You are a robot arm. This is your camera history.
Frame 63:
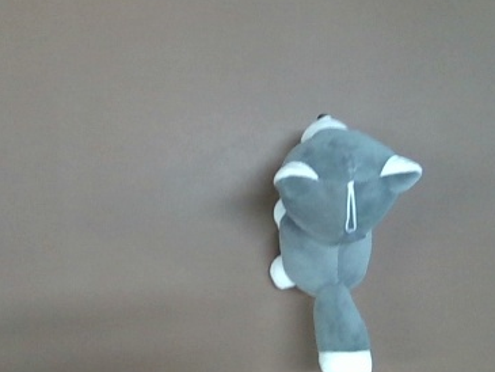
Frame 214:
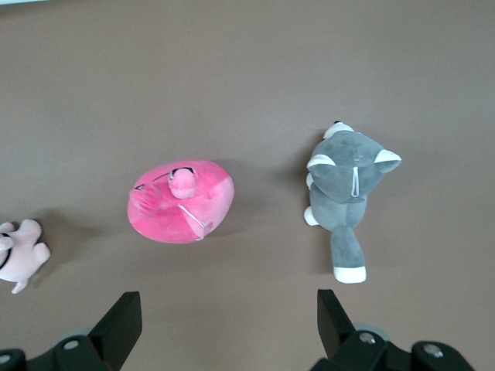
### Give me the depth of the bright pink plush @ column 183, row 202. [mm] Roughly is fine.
460 mm.

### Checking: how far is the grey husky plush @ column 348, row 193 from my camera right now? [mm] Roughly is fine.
469 mm.

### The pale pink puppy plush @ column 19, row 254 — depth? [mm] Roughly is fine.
569 mm.

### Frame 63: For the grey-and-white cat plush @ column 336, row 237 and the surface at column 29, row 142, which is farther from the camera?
The surface at column 29, row 142.

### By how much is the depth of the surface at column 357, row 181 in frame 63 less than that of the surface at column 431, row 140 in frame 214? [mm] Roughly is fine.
82 mm.

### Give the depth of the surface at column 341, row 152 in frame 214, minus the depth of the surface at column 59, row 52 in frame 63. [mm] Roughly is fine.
-183 mm.

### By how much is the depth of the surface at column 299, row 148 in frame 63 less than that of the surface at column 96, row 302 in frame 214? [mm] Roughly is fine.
103 mm.

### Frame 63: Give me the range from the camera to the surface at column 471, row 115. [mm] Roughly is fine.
681 mm.

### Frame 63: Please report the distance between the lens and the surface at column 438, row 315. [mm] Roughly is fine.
663 mm.

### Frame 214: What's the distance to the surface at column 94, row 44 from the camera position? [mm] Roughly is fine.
594 mm.

